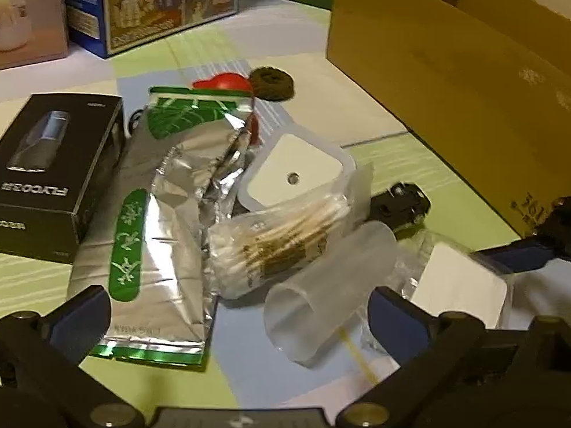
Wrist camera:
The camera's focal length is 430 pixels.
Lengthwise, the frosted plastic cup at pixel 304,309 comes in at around 8.6cm.
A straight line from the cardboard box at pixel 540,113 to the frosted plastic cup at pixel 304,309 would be 21.0cm long.
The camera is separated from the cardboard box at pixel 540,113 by 24.1cm.
